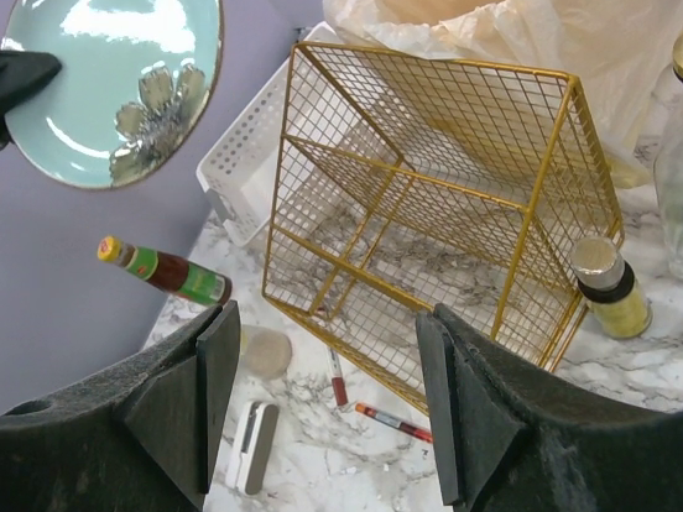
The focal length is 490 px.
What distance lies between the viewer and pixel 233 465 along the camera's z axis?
1.874 feet

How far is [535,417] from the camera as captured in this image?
6.2cm

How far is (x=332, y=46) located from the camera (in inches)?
15.56

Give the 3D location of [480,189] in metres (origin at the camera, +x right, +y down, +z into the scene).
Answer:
(0.156, -0.074, 0.539)

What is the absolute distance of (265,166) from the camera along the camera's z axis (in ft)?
2.567

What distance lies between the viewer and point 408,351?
523mm

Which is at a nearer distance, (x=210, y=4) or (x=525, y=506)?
(x=525, y=506)

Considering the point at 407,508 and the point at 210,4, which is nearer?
the point at 210,4

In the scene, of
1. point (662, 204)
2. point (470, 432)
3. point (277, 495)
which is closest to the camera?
point (470, 432)

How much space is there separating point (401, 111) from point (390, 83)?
4.8 centimetres

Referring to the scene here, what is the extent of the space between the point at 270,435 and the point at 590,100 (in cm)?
48.3

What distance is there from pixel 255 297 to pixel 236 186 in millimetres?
204

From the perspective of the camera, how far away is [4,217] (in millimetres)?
663

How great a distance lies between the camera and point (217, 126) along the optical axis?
2.794ft

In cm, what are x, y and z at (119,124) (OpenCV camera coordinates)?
(-16.2, -9.6, 35.3)

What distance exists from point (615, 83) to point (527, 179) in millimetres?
120

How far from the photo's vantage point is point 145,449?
0.262 feet

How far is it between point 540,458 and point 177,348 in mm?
76

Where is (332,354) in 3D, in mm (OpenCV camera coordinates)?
(-11, 116, 575)

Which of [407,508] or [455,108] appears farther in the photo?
[407,508]

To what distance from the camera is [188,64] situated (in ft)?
1.096

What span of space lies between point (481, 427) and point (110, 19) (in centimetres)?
40.3

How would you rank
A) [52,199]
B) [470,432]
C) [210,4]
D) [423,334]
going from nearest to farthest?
1. [470,432]
2. [423,334]
3. [210,4]
4. [52,199]
